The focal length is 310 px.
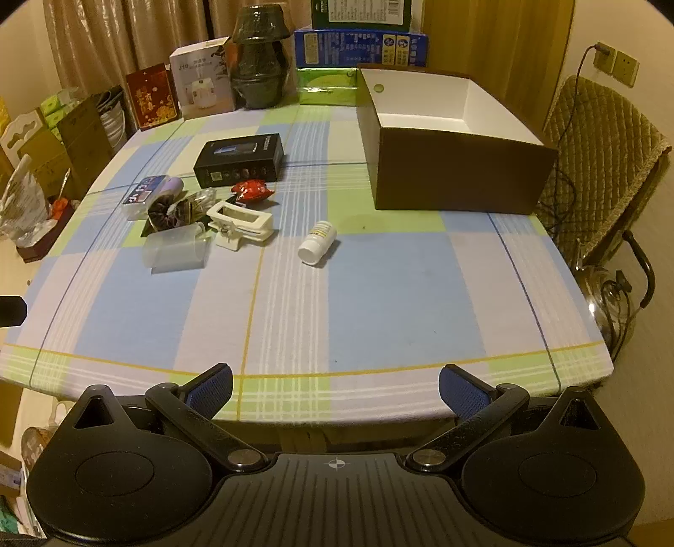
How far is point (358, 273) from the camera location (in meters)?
0.34

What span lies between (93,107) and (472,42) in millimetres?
1583

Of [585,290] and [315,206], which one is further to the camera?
[585,290]

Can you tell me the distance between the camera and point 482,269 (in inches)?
13.23

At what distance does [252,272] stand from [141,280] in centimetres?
14.6

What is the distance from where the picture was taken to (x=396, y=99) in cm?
56.7

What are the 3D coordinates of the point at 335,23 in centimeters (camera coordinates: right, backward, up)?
(0.0, -47.7, 55.5)

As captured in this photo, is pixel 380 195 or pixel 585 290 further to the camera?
pixel 585 290

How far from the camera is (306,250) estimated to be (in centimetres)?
32.5

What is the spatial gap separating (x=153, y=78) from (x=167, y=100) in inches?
2.86

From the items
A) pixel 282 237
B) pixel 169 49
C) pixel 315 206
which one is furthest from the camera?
pixel 169 49

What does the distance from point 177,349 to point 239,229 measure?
0.15 metres

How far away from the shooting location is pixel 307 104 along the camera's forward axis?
0.64 m

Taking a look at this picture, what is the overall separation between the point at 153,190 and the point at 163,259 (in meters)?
0.16

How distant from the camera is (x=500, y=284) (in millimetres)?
322

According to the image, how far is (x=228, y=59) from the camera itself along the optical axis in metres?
0.54

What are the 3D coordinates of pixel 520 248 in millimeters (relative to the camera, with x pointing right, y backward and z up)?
(241, -359, 57)

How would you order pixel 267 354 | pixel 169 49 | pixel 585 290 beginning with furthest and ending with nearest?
pixel 169 49 → pixel 585 290 → pixel 267 354

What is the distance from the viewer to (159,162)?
20.34 inches

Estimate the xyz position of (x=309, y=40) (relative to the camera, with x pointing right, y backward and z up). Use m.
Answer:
(-0.054, -0.510, 0.531)

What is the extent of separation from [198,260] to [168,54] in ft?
5.46

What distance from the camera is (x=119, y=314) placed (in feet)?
0.99
